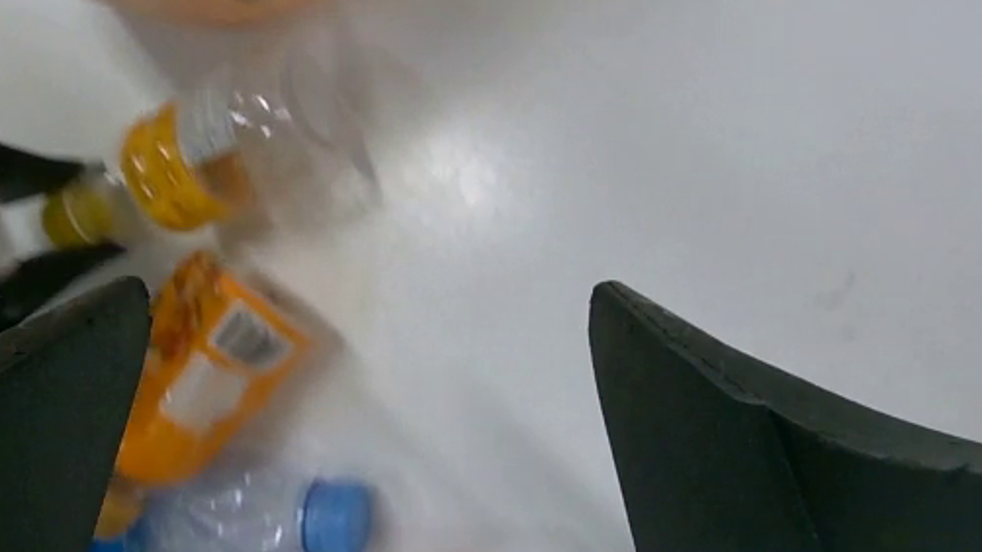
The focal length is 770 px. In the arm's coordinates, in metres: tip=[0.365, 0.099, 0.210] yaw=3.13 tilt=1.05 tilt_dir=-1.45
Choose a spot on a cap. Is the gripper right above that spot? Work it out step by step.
Cap: pixel (335, 527)
Spot straight below the gripper: (488, 312)
Error right in the image ~ -0.060 m
Error up in the image ~ -0.087 m
Image right, in the arm's axes = (cos(yaw), sin(yaw)) = (cos(3.13), sin(3.13)) = (-1.000, 0.012)
Image up, in the arm's axes = (-sin(yaw), cos(yaw)) = (-0.012, -1.000)
Move = error right * image right + error up * image up = -0.060 * (-1.000, 0.012) + (-0.087) * (-0.012, -1.000) = (0.061, 0.086) m
Goal = tip + move = (0.365, 0.099) + (0.061, 0.086) = (0.426, 0.185) m
Distance to move = sqrt(0.061**2 + 0.086**2) = 0.105 m
Lined up (within 0.02 m)? 0.105 >= 0.02, so no
